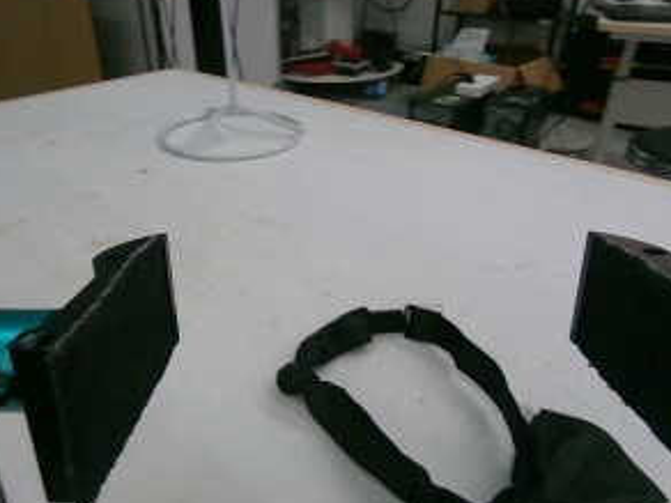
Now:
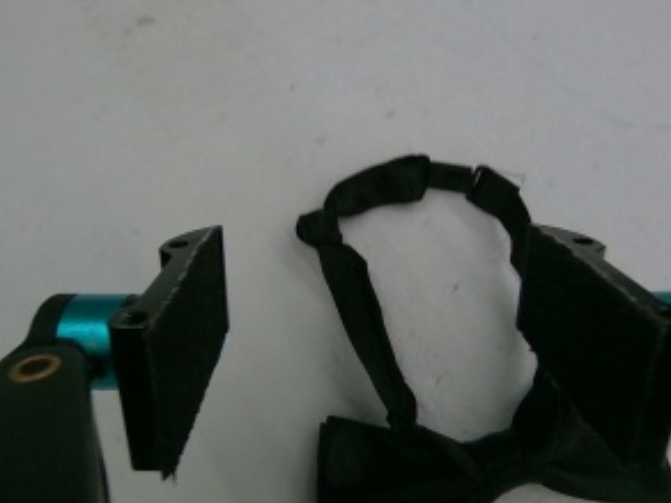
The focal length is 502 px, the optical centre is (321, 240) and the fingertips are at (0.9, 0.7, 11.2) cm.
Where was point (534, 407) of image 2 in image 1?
[525, 457]
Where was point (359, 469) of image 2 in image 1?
out of view
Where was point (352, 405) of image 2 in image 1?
out of view
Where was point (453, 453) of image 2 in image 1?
out of view
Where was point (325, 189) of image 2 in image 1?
[291, 350]
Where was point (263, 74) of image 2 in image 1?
[214, 287]
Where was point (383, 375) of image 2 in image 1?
[391, 461]
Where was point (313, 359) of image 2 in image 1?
[323, 487]
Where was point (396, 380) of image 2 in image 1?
[403, 459]
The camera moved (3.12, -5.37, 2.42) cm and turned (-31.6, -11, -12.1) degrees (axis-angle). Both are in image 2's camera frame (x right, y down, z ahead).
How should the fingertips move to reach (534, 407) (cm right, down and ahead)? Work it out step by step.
Same point in image 1: (525, 457)
Lens distortion: small
Without the rotation = (525, 457) rotated by (31.6, 11, 12.1) degrees = (599, 222)
Disparity in y = 222 - 407 = -185 px
Pixels from centre = 222 - 240 = -18 px
Depth = (focal length * move down - pixels from centre * move ahead) / disparity = (502 * (-5.37) - (-18) * 2.42) / (-185) = (-2695.74 - (-43.56)) / (-185) = -2652.18 / (-185) = 14.3 cm
Right of the camera = (x - centre x) * depth / focal length = (534 - 321) * 14.3 / 502 = 6.1 cm
Down from the camera = (y - centre y) * depth / focal length = (407 - 240) * 14.3 / 502 = 4.8 cm
Offset = (right, down, depth) - fingertips = (6.1, 4.8, 14.3) - (0.9, 0.7, 11.2) = (5.2, 4.1, 3.1) cm
If I closed now, would that point be between the fingertips? no
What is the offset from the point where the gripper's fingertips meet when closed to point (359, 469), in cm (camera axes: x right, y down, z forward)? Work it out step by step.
Same point in image 1: out of view, so can't triangulate
Depth: about 14.0 cm
Right of the camera = (x - centre x) * depth / focal length = (359 - 321) * 14.0 / 502 = 1.1 cm
Down from the camera = (y - centre y) * depth / focal length = (469 - 240) * 14.0 / 502 = 6.4 cm
Offset = (right, down, depth) - fingertips = (1.1, 6.4, 14.0) - (0.9, 0.7, 11.2) = (0.2, 5.7, 2.8) cm
If I closed now, would that point be between the fingertips? no
